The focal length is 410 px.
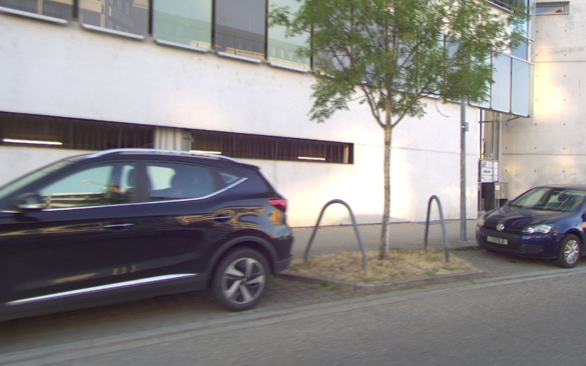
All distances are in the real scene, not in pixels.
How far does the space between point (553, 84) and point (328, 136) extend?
41.9 ft

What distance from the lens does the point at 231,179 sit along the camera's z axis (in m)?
4.65

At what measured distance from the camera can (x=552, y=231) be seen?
7.03 metres

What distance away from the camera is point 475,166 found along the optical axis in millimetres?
17258

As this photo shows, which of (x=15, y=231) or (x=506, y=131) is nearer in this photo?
(x=15, y=231)

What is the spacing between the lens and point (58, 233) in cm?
344

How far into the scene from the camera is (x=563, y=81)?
1761 cm

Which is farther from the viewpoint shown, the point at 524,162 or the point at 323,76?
the point at 524,162

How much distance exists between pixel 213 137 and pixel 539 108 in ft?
48.2

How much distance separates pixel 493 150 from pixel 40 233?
18612 millimetres

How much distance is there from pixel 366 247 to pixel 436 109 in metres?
8.50

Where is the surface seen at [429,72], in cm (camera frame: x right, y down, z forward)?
(191, -149, 559)

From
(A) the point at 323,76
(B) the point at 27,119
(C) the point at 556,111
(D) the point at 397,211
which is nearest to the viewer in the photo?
(A) the point at 323,76

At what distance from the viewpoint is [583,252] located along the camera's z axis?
320 inches

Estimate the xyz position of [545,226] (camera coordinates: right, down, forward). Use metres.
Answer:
(4.53, 0.75, 7.12)

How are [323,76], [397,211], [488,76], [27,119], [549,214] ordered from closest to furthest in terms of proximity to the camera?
1. [323,76]
2. [488,76]
3. [549,214]
4. [27,119]
5. [397,211]

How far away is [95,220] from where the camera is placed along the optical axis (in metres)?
3.58

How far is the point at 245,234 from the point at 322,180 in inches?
281

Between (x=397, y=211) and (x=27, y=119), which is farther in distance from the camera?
(x=397, y=211)

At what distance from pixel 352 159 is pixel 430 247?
4550mm

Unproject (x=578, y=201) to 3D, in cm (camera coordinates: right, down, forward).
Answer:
(541, 34, 749)

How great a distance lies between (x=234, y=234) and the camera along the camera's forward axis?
14.0 ft

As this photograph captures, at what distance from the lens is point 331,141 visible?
490 inches
